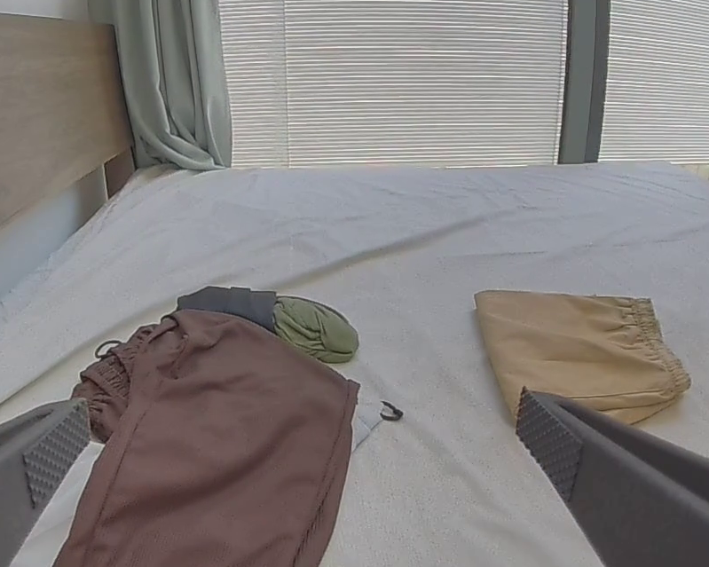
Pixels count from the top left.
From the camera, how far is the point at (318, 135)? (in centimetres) about 152.8 cm
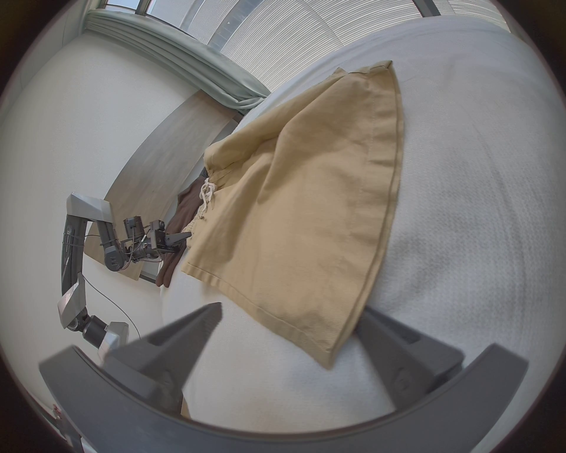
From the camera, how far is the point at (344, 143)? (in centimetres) about 11.8 cm
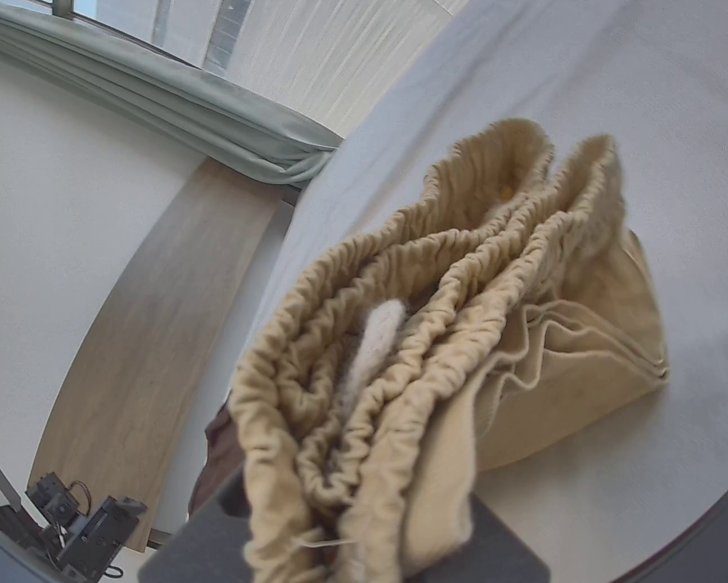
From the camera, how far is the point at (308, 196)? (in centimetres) about 111.1 cm
